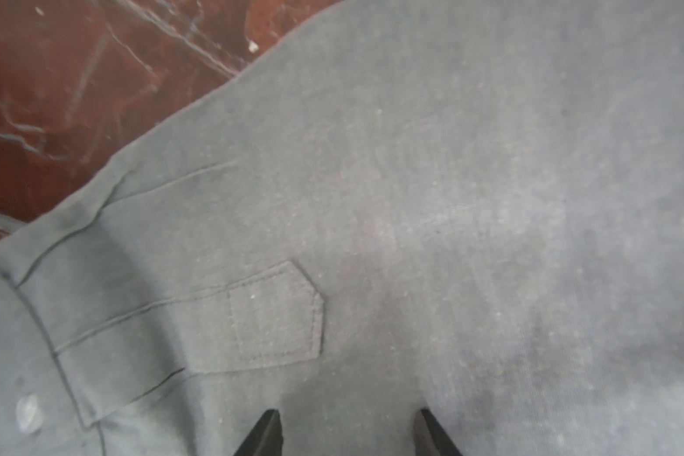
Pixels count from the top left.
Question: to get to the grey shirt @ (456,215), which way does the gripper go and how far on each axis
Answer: 31 mm right, 62 mm up, 17 mm forward

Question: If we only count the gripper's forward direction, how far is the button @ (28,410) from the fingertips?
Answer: 20 mm

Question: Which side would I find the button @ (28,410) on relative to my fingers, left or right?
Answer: Left

